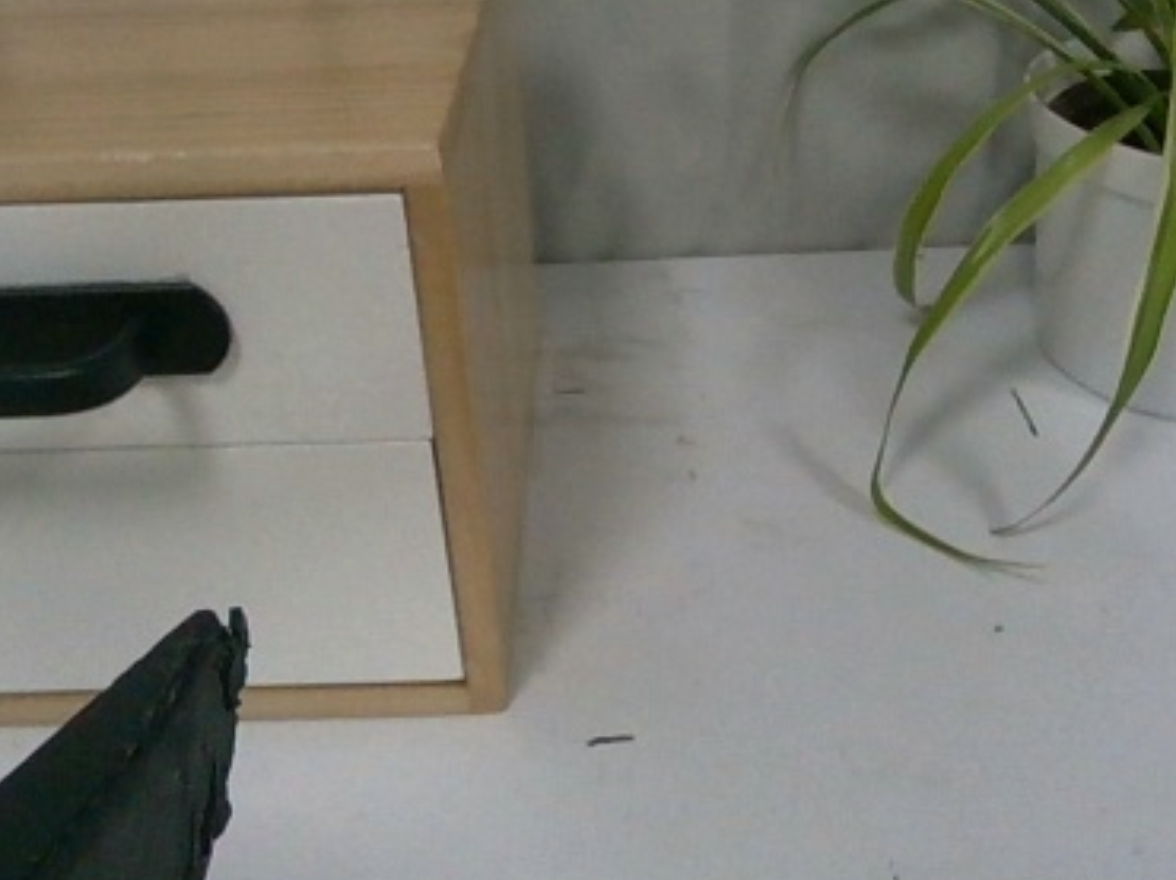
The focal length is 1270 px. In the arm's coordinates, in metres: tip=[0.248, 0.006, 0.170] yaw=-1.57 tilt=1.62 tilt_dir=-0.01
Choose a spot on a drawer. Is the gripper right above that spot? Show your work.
Drawer: at (313, 322)
Going straight down, the gripper lands: below the image
Offset right in the image ≈ -0.089 m
Offset up in the image ≈ 0.231 m
Image right, in the arm's axes = (cos(yaw), sin(yaw)) = (cos(-1.57), sin(-1.57)) = (0.001, -1.000)
Image up, in the arm's axes = (-sin(yaw), cos(yaw)) = (1.000, 0.001)
Move = offset right * image right + offset up * image up = -0.089 * (0.001, -1.000) + 0.231 * (1.000, 0.001) = (0.231, 0.089) m
Goal = tip + move = (0.248, 0.006) + (0.231, 0.089) = (0.479, 0.095) m
Distance to move = sqrt(0.231^2 + 0.089^2) = 0.248 m
Lined up (within 0.02 m)? 0.248 >= 0.02, so no
